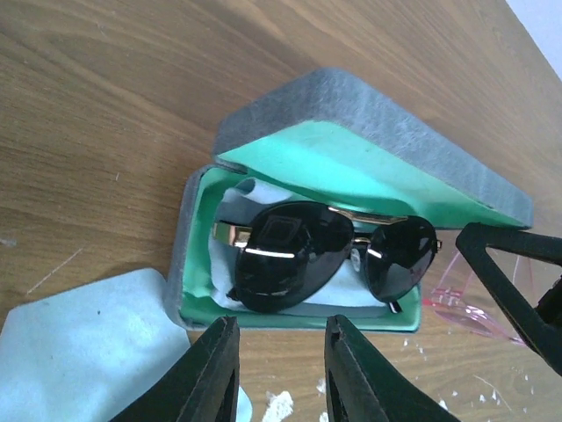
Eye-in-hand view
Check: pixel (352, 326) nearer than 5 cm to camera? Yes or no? no
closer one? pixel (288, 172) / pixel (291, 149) pixel (291, 149)
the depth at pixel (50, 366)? about 11.1 cm
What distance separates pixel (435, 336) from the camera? about 26.1 cm
